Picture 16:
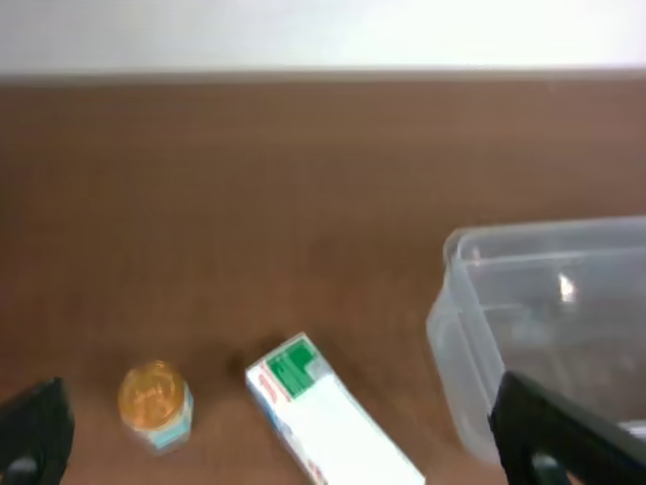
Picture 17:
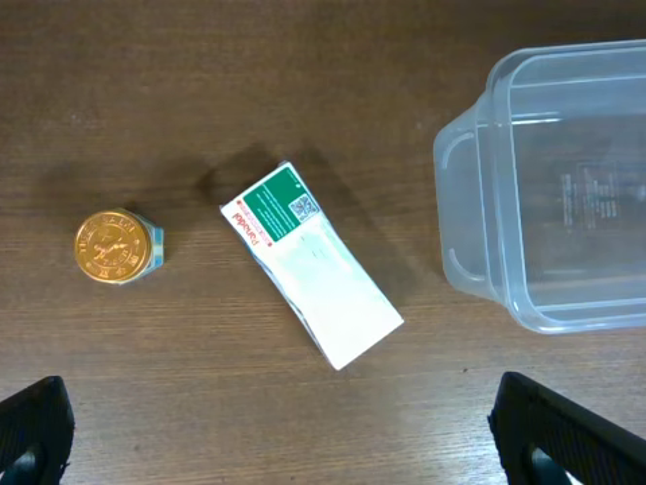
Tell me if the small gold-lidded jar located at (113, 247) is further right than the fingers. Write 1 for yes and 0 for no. 0
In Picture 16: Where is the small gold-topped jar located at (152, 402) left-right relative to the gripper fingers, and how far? 0.081 m left.
